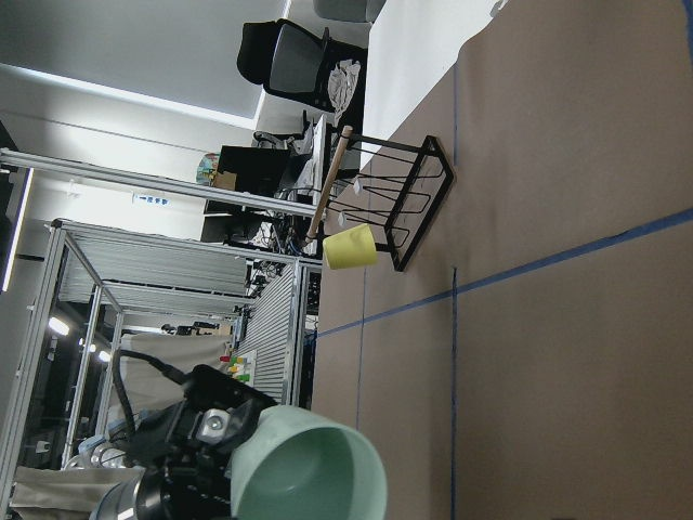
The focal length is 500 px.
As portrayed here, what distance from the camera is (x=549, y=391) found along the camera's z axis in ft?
1.739

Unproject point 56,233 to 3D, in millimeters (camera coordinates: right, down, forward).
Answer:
(-1117, -96, 1920)

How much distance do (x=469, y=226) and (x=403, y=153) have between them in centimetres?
34.2

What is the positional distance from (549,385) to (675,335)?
0.512ft

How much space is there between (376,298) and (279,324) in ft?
4.138

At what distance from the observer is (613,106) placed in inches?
19.68

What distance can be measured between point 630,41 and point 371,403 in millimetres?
756

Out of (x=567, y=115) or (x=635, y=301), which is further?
(x=567, y=115)

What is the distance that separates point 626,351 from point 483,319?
0.770ft

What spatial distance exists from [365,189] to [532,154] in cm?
65.9

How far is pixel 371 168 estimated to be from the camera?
3.973 ft

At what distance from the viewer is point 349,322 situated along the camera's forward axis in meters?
1.212

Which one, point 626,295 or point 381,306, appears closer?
point 626,295

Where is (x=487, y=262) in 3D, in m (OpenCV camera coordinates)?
(0.189, 0.006, 0.677)

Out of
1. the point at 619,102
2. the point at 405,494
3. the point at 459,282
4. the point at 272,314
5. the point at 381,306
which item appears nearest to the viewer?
the point at 619,102

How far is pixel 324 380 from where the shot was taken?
134.8cm

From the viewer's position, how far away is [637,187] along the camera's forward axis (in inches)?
18.06

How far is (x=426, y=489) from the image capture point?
0.753 metres

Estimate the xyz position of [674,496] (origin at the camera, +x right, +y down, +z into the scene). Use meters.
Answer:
(0.252, 0.184, 0.384)

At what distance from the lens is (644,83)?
1.527ft

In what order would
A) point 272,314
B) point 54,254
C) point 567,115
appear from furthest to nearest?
point 272,314 → point 54,254 → point 567,115

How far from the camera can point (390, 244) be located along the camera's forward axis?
99.9cm

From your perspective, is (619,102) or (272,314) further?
(272,314)
